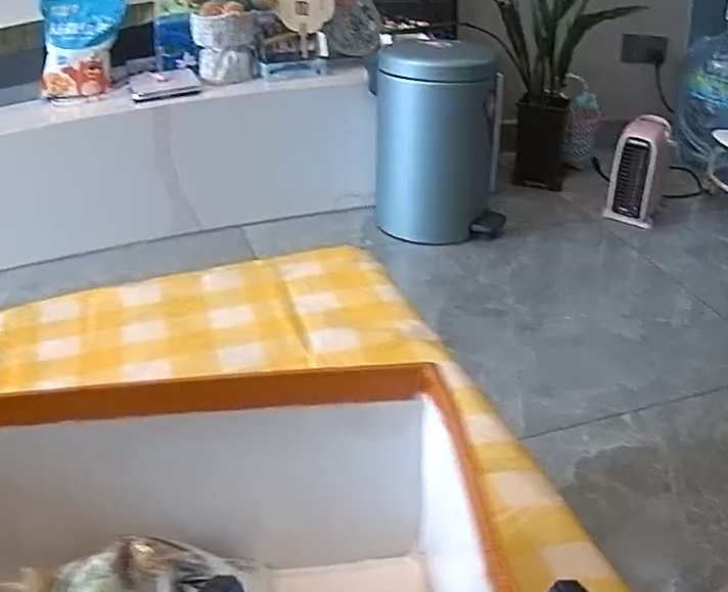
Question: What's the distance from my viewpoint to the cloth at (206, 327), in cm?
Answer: approx. 52.4 centimetres

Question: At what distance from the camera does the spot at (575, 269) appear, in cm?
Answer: approx. 147.7 centimetres

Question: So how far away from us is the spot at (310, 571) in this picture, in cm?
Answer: approx. 33.3 centimetres

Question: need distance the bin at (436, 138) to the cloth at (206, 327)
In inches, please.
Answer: approx. 40.4 inches

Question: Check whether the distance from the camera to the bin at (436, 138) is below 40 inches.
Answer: no

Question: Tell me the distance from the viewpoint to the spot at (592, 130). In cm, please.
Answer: approx. 192.2 centimetres

